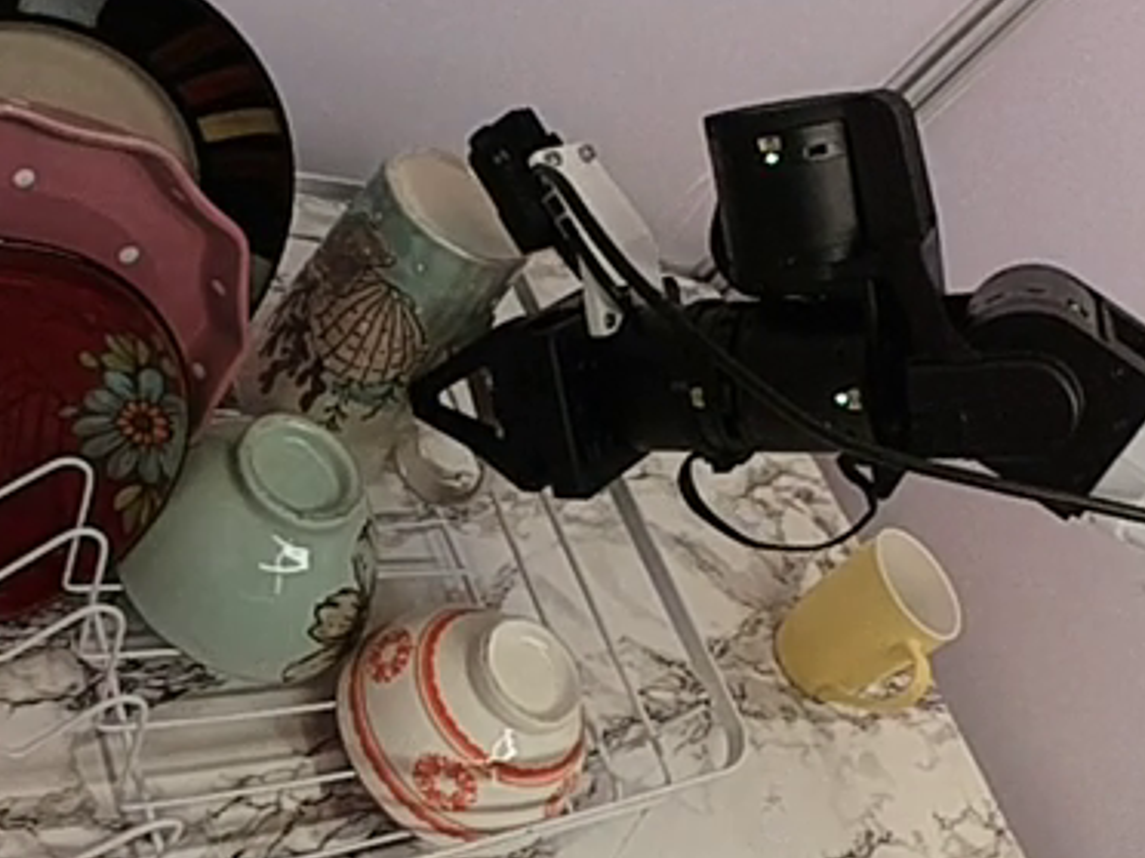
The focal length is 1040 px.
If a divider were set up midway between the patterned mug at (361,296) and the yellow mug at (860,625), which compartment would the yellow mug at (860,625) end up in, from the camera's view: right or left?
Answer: right
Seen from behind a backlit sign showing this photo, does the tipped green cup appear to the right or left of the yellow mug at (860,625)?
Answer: right
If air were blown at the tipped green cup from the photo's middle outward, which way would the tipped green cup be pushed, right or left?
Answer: left
